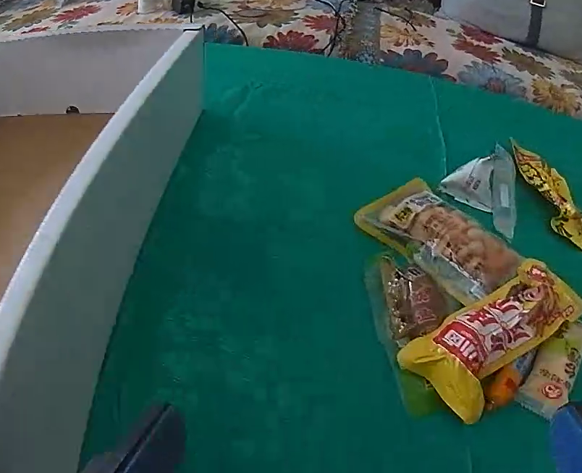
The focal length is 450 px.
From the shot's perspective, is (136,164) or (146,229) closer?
(136,164)

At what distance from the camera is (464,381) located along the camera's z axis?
236 mm

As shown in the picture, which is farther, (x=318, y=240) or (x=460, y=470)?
(x=318, y=240)

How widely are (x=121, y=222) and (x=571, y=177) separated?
1.629ft

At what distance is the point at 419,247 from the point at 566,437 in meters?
0.257

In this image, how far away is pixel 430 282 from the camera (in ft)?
0.960

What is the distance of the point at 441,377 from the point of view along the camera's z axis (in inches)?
9.64

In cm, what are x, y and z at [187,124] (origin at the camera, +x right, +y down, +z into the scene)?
(-10.4, -11.0, 42.2)

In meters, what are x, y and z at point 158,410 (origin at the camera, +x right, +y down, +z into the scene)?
(-0.034, 0.042, 0.103)

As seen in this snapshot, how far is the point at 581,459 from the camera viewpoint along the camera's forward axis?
76mm

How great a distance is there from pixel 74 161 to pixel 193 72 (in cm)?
14.5

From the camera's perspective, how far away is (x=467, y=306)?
0.281m

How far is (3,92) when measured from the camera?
44.2cm

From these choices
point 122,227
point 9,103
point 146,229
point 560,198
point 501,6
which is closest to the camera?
point 122,227

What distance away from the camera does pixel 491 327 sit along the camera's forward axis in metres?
0.259

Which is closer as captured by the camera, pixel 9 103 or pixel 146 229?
pixel 146 229

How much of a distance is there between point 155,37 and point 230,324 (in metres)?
0.302

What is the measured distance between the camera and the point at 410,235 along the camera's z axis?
34.1cm

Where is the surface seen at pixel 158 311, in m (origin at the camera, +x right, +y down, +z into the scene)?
(-0.091, 0.049, 0.291)

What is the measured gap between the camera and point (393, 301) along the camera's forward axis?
11.49 inches

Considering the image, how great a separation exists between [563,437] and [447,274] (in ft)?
0.788

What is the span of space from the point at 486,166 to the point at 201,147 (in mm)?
277

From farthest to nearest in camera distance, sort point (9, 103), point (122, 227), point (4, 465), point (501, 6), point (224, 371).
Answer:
1. point (501, 6)
2. point (9, 103)
3. point (122, 227)
4. point (224, 371)
5. point (4, 465)
